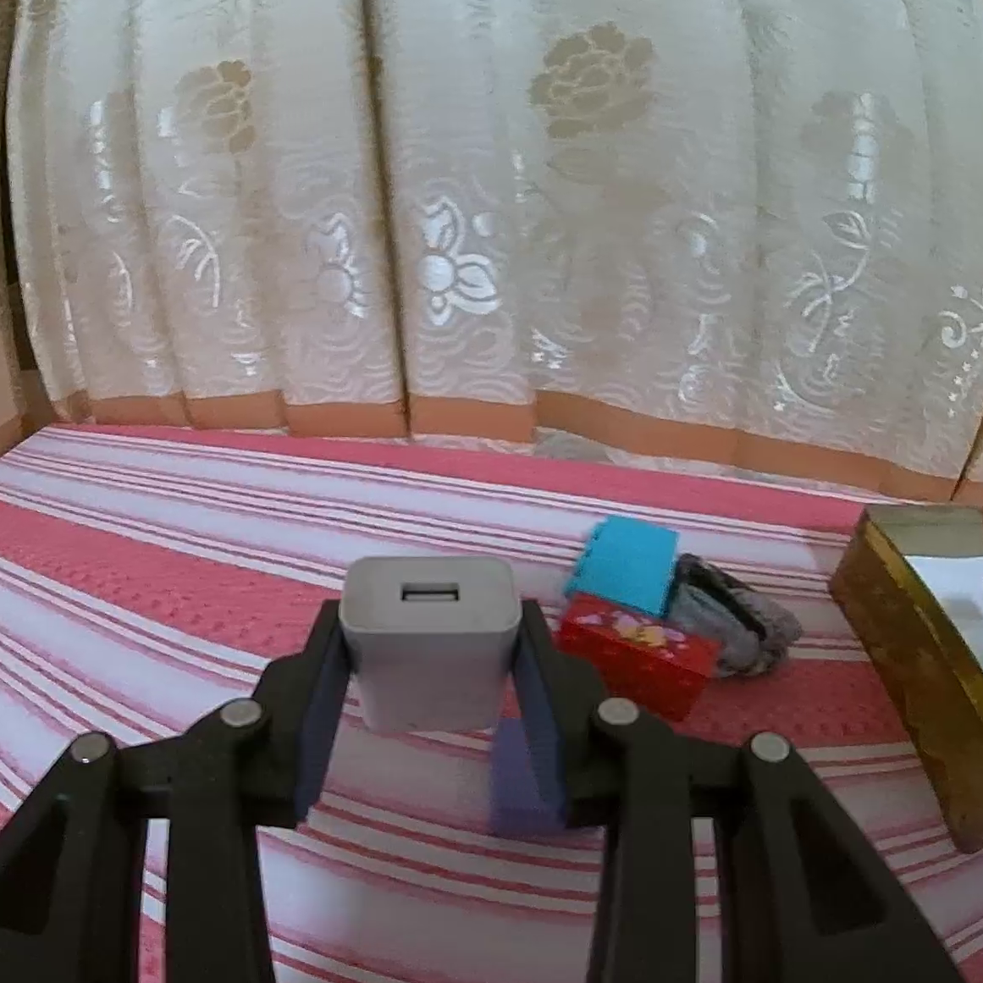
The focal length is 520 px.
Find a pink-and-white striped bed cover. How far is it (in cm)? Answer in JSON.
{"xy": [105, 582], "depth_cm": 24.3}
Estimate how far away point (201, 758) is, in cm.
6.4
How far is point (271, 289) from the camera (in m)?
0.332
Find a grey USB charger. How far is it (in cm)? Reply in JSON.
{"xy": [432, 649], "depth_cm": 10.3}
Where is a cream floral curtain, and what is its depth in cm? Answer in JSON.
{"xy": [444, 202], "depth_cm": 27.0}
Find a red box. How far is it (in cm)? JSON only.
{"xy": [637, 649], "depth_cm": 17.2}
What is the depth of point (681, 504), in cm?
31.3
